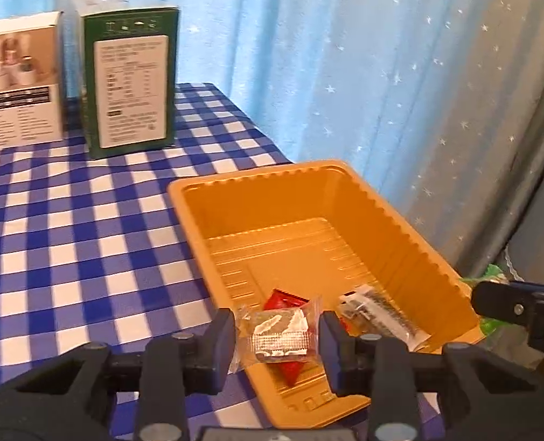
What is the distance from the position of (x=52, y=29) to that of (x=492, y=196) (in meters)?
1.204

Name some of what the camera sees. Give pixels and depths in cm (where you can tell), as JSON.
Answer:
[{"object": "red packet", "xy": [284, 302]}, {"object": "green box", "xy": [128, 80], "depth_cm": 47.7}, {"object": "orange tray", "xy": [403, 225], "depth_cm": 39.5}, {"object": "dark-printed clear packet", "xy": [378, 311]}, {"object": "clear-wrapped snack", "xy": [280, 338]}, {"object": "white box", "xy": [19, 88], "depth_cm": 47.5}]

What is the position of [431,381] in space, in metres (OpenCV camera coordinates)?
(0.039, 0.040, 0.088)

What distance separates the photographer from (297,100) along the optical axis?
915 millimetres

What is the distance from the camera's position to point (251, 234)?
450 mm

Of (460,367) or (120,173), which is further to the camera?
(120,173)

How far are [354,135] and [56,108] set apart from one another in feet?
2.266

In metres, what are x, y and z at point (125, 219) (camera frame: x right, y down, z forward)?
(-0.167, -0.002, 0.437)

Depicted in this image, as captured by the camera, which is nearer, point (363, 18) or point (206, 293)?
point (206, 293)

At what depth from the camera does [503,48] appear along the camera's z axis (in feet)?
2.943

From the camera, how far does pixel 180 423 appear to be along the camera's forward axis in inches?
2.50

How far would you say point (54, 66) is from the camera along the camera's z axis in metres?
0.483

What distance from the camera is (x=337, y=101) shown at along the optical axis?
0.918m

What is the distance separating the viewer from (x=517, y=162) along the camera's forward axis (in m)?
1.068

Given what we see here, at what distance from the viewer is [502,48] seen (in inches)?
35.42

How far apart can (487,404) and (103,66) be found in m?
0.514

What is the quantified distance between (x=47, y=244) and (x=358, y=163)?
80.2 centimetres
